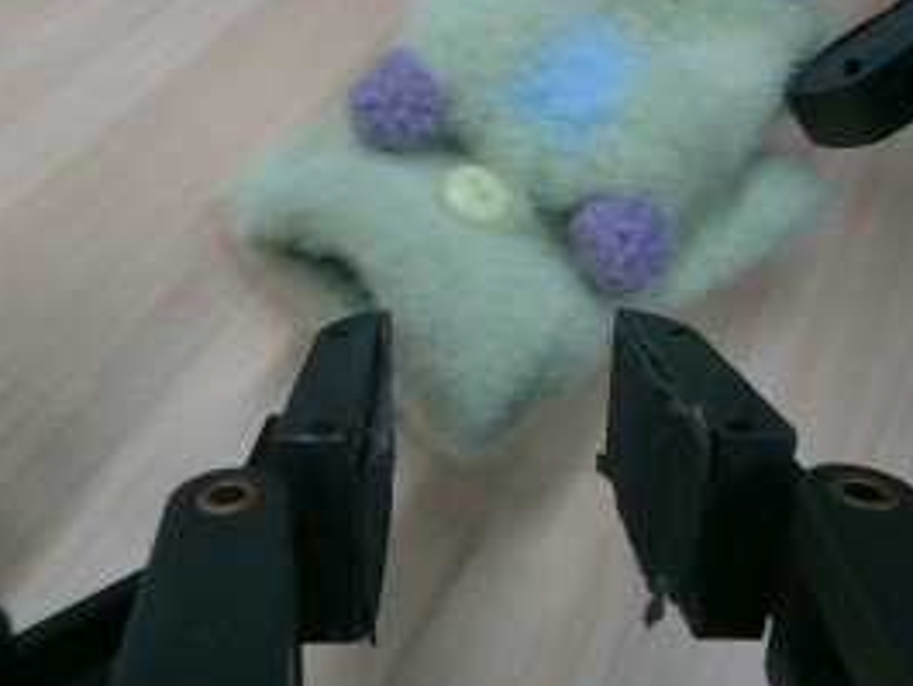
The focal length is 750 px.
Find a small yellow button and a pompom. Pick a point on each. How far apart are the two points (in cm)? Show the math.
Small yellow button: pixel (477, 194), depth ≈ 11.3 cm
Pompom: pixel (397, 101), depth ≈ 11.7 cm
Offset in the image plane ≈ 2.0 cm
Depth offset = 11.7 - 11.3 = 0.4 cm
Distance = √(offset in the image plane² + depth offset²) = √(2.0² + 0.4²) = 2.0 cm
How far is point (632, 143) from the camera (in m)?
0.117
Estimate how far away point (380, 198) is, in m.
0.110
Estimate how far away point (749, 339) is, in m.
0.157
